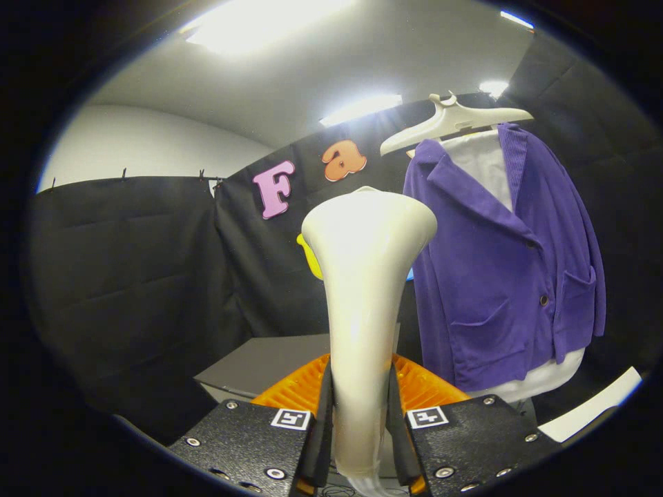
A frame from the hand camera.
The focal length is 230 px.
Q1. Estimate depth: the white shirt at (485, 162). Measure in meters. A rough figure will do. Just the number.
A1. 0.32

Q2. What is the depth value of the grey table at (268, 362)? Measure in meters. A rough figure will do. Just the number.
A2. 0.50

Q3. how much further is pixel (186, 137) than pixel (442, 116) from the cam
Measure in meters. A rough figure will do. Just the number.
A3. 1.15

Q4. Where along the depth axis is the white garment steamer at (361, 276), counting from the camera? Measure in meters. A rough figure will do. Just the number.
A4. 0.12

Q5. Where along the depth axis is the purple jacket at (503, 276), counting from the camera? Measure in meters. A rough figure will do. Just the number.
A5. 0.31

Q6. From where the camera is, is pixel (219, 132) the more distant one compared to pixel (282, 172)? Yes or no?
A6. Yes

